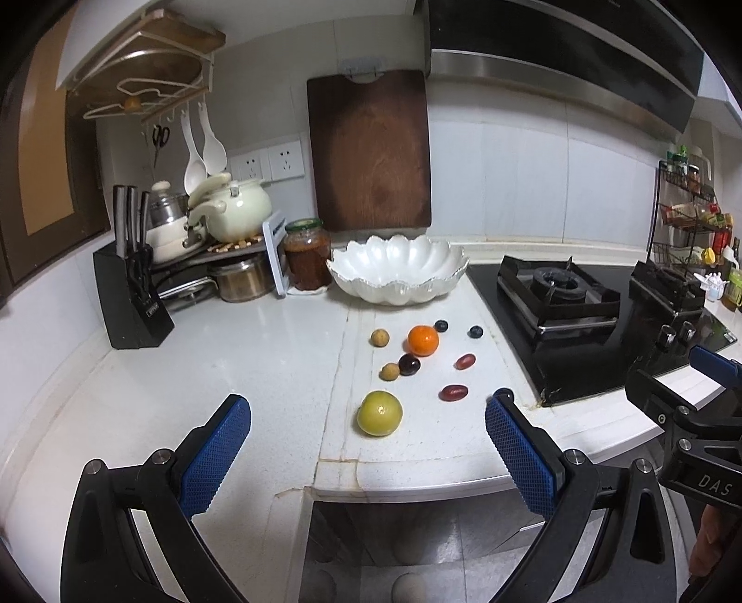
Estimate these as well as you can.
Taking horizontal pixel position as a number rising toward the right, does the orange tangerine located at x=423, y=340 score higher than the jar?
Yes
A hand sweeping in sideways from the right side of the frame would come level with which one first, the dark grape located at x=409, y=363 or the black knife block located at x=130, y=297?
The dark grape
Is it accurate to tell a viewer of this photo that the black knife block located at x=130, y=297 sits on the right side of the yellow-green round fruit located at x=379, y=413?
No
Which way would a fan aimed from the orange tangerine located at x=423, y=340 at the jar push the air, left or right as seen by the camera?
Left
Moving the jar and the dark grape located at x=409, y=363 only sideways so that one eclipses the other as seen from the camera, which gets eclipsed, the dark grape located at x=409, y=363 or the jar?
The jar
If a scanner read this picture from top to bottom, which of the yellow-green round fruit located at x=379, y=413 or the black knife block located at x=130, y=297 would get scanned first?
The black knife block
